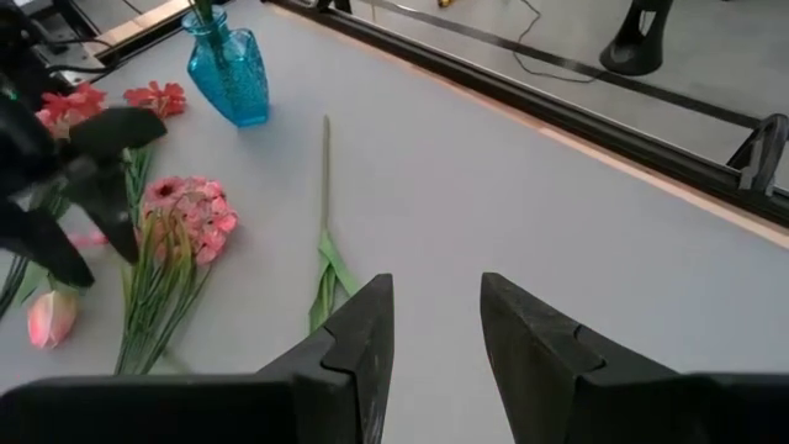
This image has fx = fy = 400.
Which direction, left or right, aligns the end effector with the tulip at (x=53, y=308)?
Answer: left
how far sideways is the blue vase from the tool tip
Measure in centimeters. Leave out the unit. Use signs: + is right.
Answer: -20.4
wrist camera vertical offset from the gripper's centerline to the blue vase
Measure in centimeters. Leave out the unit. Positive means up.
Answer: 6.3
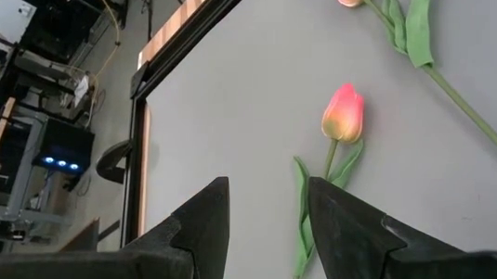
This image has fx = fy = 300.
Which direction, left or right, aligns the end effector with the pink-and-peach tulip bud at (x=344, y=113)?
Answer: right
